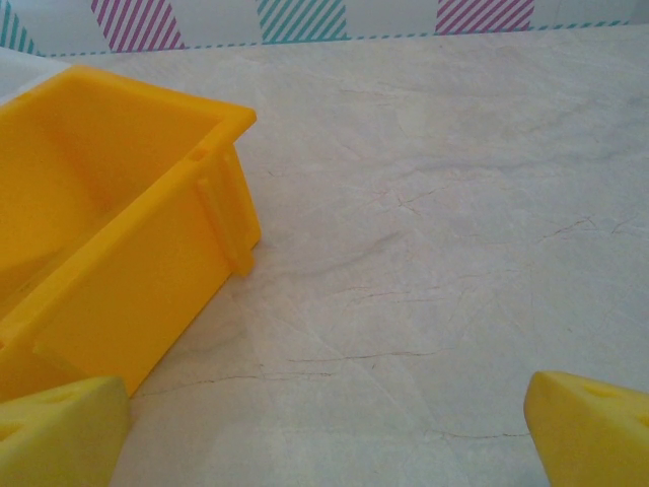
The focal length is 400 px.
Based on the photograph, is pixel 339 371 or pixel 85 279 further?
pixel 339 371

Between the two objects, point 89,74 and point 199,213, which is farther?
point 89,74

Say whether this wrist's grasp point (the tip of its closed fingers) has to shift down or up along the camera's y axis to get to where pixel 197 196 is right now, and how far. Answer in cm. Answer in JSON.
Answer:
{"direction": "up", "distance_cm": 5.3}

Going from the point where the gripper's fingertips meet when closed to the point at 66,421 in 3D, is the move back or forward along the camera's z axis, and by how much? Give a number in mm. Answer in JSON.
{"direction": "back", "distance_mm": 20}

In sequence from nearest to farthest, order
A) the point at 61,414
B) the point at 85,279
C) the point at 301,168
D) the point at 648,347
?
the point at 61,414
the point at 85,279
the point at 648,347
the point at 301,168

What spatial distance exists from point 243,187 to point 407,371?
4.23 inches

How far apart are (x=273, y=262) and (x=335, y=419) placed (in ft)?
0.286

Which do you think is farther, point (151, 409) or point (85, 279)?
point (151, 409)

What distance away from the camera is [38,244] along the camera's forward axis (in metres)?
0.214

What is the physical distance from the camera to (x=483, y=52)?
0.340m

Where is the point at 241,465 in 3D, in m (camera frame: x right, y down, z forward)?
(-0.030, 0.084, 0.151)

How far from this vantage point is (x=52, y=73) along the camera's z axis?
21.1 cm

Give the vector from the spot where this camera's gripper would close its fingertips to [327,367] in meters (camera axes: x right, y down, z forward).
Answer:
(0.002, 0.018, 0.080)

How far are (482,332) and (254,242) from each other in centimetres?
12.0

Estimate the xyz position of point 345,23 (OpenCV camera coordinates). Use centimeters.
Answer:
(2.5, -22.0, 39.4)

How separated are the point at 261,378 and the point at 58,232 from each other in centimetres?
14.7

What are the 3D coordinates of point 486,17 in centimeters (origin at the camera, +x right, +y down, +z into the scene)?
(15.9, -21.7, 37.8)

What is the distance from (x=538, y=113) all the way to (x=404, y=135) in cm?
9.7

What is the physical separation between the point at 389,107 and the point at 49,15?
0.381 metres

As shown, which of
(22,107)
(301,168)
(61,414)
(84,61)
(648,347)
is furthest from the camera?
(84,61)

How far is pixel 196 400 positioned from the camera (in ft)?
0.554

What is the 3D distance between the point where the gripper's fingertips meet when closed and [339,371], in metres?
0.081

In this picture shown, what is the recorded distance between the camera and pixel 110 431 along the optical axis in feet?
0.282

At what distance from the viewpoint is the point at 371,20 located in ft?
1.282

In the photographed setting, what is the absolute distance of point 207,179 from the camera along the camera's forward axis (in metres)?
0.150

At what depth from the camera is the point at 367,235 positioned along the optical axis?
0.219 metres

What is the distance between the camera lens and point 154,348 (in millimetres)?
167
